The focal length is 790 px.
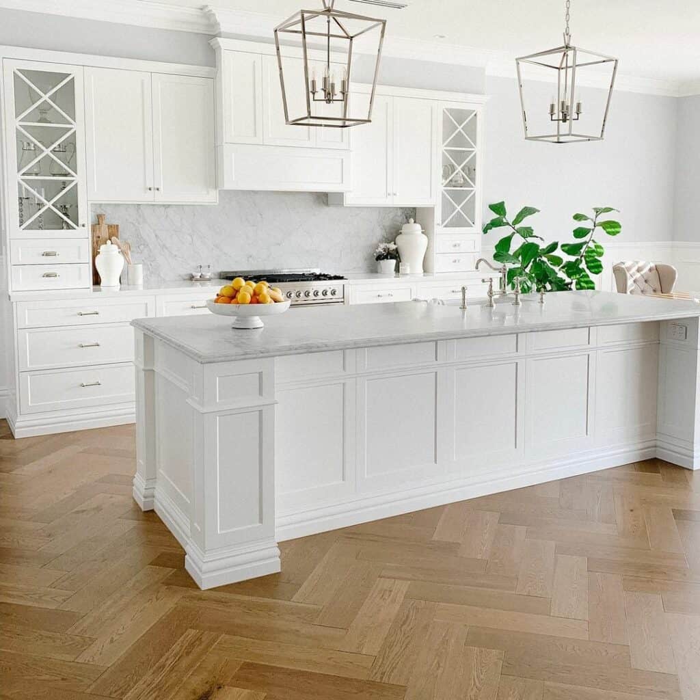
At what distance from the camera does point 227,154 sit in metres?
5.66

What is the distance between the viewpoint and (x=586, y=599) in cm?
288

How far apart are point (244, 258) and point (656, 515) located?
3793mm

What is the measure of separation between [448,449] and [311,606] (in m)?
1.24

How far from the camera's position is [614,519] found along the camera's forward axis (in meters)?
3.66

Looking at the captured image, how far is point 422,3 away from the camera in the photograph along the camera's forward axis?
5.40m

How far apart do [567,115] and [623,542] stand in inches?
75.0

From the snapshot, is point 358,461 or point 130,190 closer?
point 358,461

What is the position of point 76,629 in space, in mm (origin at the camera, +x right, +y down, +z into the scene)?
(-916, 936, 2652)

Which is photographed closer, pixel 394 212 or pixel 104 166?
pixel 104 166

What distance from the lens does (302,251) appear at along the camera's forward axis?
6.60 meters

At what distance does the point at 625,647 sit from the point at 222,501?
150cm

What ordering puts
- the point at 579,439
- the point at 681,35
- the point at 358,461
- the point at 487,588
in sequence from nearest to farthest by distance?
the point at 487,588 < the point at 358,461 < the point at 579,439 < the point at 681,35

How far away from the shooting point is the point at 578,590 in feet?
9.71

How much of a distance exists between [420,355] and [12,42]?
3.48 metres

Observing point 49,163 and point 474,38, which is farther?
point 474,38

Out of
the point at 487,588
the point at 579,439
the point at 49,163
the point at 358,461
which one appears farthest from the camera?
the point at 49,163

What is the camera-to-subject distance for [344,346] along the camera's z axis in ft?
10.6

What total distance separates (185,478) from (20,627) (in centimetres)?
86

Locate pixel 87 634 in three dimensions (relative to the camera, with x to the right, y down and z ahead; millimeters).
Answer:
(-870, 943, 2619)

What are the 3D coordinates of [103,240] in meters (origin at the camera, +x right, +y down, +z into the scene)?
(-1.76, -0.78, 5.66)

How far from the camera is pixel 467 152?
6.86 metres

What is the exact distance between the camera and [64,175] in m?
5.23
